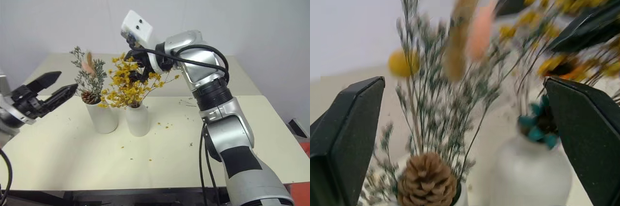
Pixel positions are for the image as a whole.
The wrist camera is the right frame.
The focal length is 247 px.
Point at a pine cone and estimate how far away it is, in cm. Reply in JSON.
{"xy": [426, 185], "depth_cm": 18.2}
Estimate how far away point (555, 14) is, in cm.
18.8
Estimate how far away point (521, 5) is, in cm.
21.7
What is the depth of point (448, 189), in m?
0.192
